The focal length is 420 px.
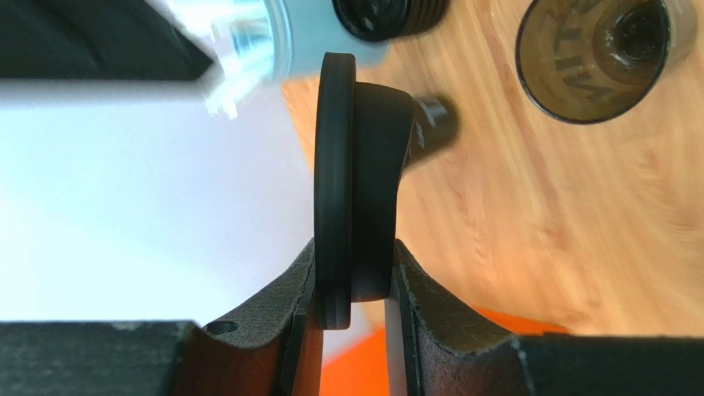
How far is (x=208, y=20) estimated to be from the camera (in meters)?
0.45

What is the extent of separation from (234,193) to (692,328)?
0.60 meters

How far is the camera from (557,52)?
28.9 centimetres

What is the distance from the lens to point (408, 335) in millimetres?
82

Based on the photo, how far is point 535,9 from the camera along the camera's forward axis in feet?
0.84

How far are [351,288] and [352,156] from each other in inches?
1.33

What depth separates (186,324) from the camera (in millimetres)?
37

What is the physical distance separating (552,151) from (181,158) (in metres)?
0.53

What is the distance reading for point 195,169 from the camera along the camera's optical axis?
0.67 meters

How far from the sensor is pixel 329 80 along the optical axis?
0.354 feet

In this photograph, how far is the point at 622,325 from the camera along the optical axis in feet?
1.22

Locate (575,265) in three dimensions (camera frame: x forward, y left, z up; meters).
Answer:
(0.392, -0.213, -0.064)

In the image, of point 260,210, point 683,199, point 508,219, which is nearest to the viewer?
point 683,199

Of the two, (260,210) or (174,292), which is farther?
(260,210)

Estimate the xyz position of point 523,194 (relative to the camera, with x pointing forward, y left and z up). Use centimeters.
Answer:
(41.5, -17.2, 0.3)

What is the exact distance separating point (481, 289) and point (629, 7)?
32.7 centimetres

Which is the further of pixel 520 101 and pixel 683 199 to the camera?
pixel 520 101
